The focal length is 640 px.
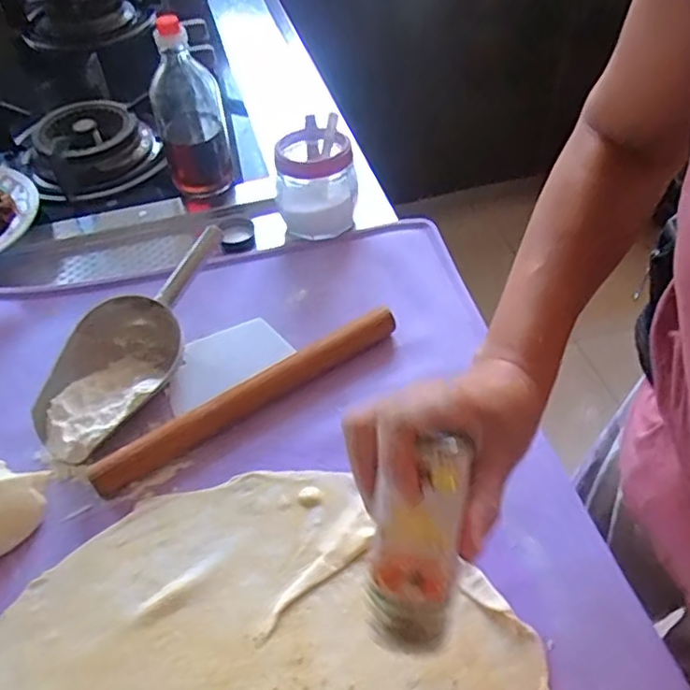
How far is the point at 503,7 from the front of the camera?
1902mm

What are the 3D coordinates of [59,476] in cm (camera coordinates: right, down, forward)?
(-22.2, 10.2, 50.0)

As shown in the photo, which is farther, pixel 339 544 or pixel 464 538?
pixel 339 544

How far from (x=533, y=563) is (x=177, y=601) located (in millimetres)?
245

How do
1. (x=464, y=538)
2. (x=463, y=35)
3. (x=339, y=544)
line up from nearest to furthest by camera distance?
(x=464, y=538) → (x=339, y=544) → (x=463, y=35)

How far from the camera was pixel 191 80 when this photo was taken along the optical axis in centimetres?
64.7

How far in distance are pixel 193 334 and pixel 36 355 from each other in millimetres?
151

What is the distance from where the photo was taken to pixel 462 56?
6.352 feet

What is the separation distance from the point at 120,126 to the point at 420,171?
138.7cm

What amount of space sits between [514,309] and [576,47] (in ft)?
6.708

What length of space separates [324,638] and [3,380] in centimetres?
37.3

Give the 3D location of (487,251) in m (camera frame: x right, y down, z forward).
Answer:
(0.419, -0.274, 1.888)

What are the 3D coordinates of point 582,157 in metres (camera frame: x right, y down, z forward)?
(0.151, -0.120, 0.410)

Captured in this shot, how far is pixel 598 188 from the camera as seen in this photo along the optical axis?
40.0cm

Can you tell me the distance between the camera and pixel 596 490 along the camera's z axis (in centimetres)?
56.5

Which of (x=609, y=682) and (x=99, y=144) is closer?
(x=609, y=682)

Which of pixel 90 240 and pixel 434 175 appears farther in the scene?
pixel 434 175

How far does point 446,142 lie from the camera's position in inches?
80.20

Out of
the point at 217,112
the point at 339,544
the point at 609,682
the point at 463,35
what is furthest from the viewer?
the point at 463,35

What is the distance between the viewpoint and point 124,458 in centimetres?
48.9

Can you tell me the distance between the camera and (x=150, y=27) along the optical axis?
1.037m

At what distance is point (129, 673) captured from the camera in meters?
0.409

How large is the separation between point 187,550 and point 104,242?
378 millimetres
